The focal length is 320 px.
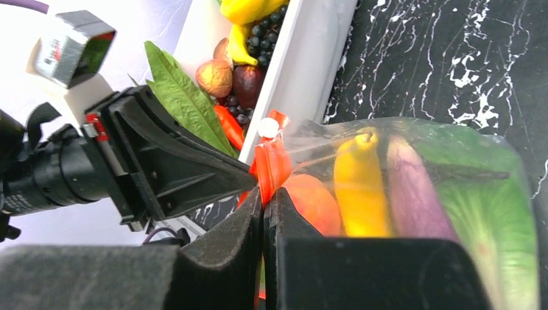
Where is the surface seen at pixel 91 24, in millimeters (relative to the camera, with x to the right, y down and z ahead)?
(-120, -86, 212)

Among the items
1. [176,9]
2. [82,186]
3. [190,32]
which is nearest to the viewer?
[82,186]

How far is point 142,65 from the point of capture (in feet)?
2.358

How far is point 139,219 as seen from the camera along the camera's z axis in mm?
245

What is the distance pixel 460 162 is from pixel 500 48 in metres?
0.148

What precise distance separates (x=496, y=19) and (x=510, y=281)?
283 mm

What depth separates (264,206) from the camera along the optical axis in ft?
0.440

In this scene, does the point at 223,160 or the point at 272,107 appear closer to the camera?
the point at 223,160

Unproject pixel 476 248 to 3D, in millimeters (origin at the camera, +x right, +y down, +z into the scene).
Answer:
(189, 87, 288)

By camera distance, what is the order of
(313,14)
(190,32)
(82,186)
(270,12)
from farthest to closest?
(190,32) → (270,12) → (313,14) → (82,186)

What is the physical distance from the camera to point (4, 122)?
224mm

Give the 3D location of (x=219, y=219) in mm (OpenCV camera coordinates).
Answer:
(-106, 126, 622)

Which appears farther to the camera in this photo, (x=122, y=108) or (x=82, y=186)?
(x=82, y=186)

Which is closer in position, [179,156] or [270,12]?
[179,156]

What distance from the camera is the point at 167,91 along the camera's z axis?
0.516m

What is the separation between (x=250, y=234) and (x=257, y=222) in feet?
0.080

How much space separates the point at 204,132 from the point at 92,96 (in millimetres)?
309

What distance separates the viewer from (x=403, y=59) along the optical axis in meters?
0.427

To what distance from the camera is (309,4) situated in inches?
16.29

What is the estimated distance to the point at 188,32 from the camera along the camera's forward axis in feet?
2.014

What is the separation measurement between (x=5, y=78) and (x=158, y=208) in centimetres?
53.9

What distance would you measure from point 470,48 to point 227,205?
461 millimetres

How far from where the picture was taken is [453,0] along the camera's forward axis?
0.399 m
